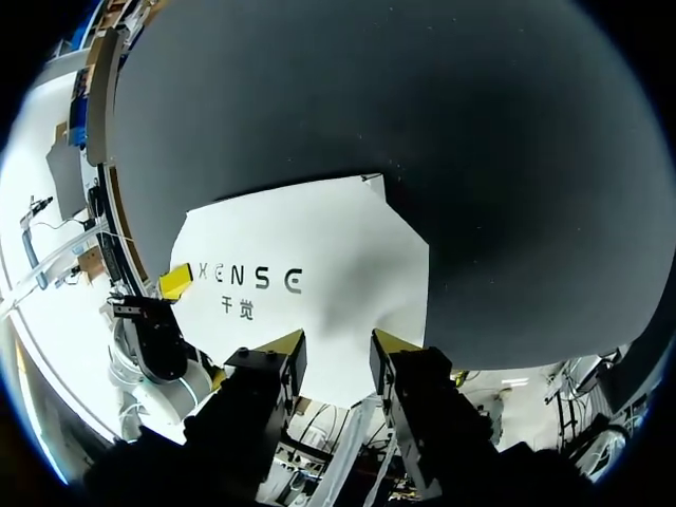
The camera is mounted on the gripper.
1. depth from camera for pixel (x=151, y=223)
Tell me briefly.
The z-distance from the camera to pixel (x=151, y=223) is 33.0 cm.
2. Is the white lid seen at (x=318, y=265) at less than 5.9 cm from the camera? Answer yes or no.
No
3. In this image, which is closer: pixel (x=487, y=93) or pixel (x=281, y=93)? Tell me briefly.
In the comparison between pixel (x=487, y=93) and pixel (x=281, y=93), the closer to the camera is pixel (x=487, y=93).
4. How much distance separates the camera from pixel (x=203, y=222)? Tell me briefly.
Relative to the camera, pixel (x=203, y=222) sits at a depth of 17.9 cm.
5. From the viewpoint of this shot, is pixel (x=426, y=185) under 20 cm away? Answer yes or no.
Yes
